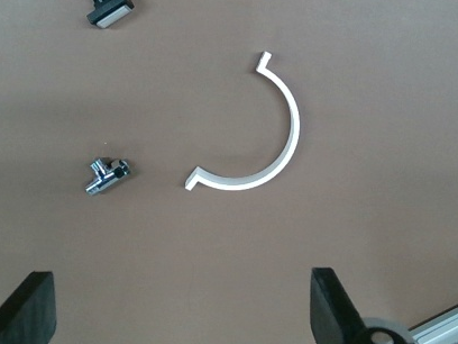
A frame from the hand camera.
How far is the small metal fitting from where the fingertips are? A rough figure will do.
394 mm.
